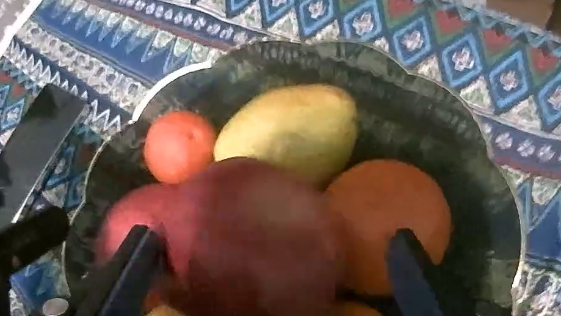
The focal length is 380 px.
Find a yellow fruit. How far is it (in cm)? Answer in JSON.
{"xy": [298, 129], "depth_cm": 18.2}
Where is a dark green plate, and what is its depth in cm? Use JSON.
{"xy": [413, 120], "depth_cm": 18.4}
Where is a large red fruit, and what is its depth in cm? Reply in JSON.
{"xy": [254, 242], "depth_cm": 11.3}
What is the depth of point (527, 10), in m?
0.465
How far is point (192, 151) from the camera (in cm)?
20.5
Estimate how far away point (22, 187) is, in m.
0.270
